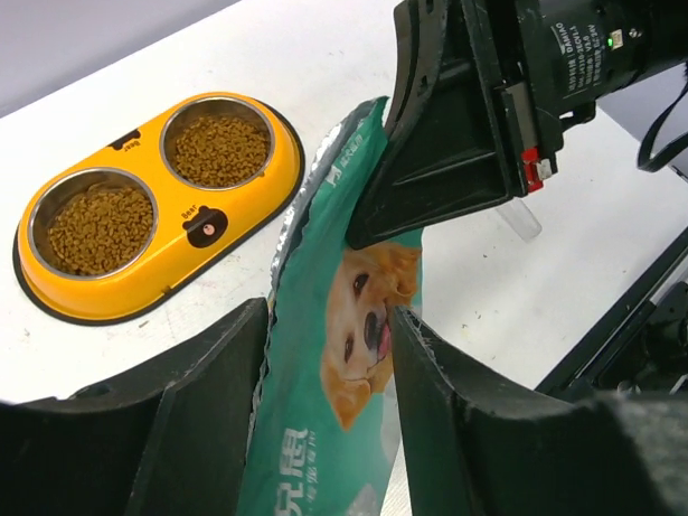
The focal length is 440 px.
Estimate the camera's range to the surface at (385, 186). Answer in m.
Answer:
0.207 m.
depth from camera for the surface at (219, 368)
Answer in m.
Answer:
0.098 m.
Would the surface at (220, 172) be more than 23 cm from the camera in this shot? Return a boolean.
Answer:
True
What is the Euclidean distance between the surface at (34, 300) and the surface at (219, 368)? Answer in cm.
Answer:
51.3 cm.
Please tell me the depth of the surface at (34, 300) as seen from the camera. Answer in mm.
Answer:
493 mm.
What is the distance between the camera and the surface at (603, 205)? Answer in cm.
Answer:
61.5 cm.
